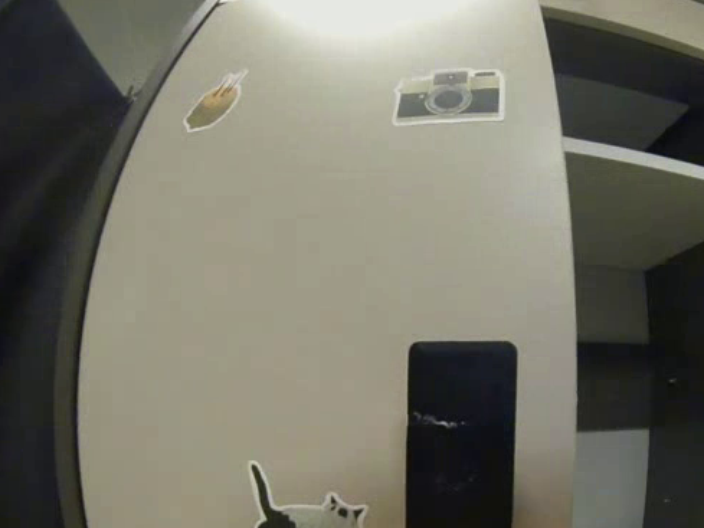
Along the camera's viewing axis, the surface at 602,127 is 47.6 centimeters out.
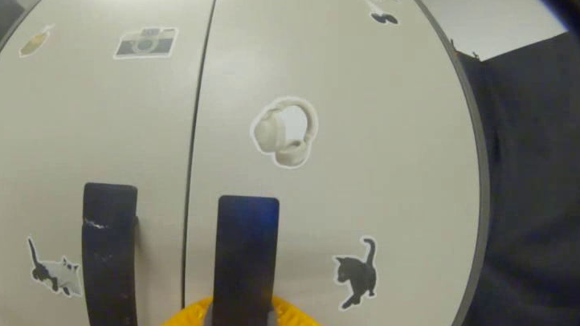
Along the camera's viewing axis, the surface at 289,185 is 16.2 centimeters out.
